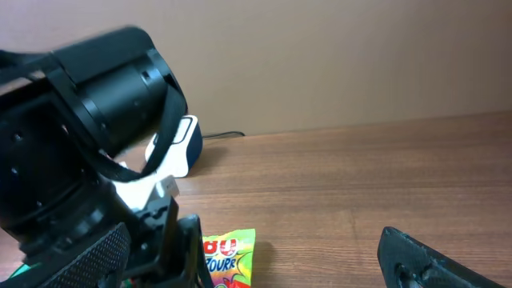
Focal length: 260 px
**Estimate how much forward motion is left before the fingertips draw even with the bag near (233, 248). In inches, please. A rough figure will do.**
6 in

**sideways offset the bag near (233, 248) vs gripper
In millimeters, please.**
25 mm to the left

